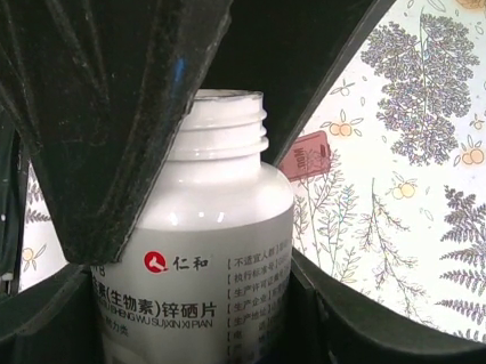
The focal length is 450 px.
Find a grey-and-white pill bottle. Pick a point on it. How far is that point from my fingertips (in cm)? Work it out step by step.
Where the fingertips would meet: at (193, 250), depth ≈ 14.9 cm
Grey-and-white pill bottle: at (193, 298), depth ≈ 9.2 cm
Forward = object depth − fingertip depth = 9.2 − 14.9 = -5.7 cm
Right of the fingertips ≈ 0.0 cm
Down from the fingertips ≈ 0.3 cm
Total distance = √(forward² + right² + down²) = √((-5.7)² + 0.0² + 0.3²) = 5.7 cm
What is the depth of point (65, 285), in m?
0.101
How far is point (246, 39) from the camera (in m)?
0.120
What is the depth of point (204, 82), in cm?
13.0
